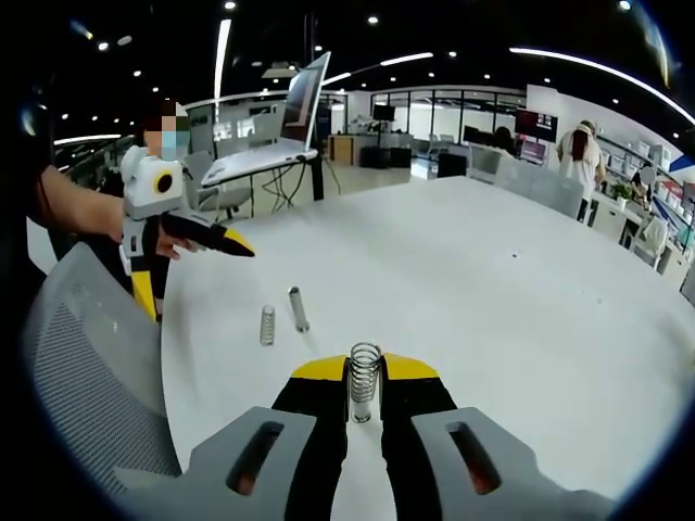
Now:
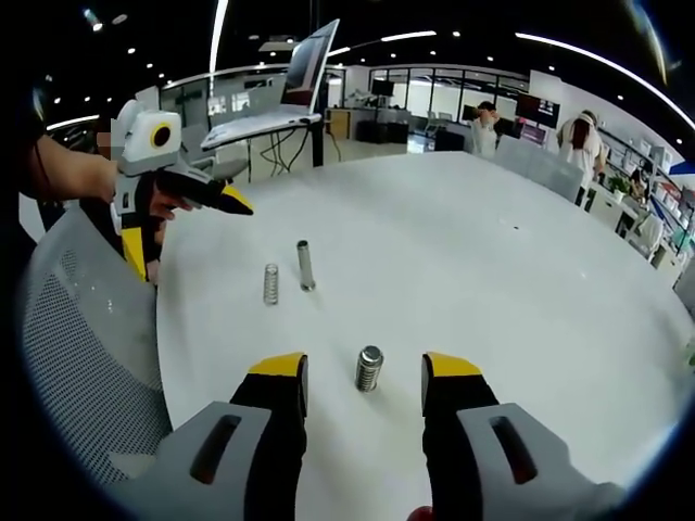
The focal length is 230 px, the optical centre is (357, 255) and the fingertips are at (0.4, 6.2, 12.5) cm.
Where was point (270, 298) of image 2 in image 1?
[267, 339]
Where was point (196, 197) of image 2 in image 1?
[199, 239]
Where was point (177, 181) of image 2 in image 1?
[181, 225]
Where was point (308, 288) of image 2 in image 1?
[303, 329]
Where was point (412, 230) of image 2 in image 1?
[407, 268]
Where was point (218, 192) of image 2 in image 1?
[221, 236]
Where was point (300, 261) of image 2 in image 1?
[293, 306]
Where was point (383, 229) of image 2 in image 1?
[379, 268]
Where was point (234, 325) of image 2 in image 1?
[233, 362]
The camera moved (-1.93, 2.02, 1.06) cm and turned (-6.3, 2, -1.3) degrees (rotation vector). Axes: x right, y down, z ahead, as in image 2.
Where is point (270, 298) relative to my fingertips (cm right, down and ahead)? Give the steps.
Same point in image 1: (267, 339)
Lens distortion: too large to triangulate
Depth by eye ~ 22.8 cm
Right of the camera ~ -9.2 cm
Down from the camera ~ 4.5 cm
From the fingertips = (right, down, depth) - fingertips = (-9.2, 4.5, 22.8) - (0.4, 6.2, 12.5) = (-9.6, -1.7, 10.3) cm
Between the fingers? no
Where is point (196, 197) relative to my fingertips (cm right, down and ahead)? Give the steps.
Same point in image 1: (199, 239)
Lens distortion: too large to triangulate
Depth by eye ~ 21.6 cm
Right of the camera ~ -19.0 cm
Down from the camera ~ -6.9 cm
From the fingertips = (right, down, depth) - fingertips = (-19.0, -6.9, 21.6) - (0.4, 6.2, 12.5) = (-19.4, -13.1, 9.1) cm
Between the fingers? no
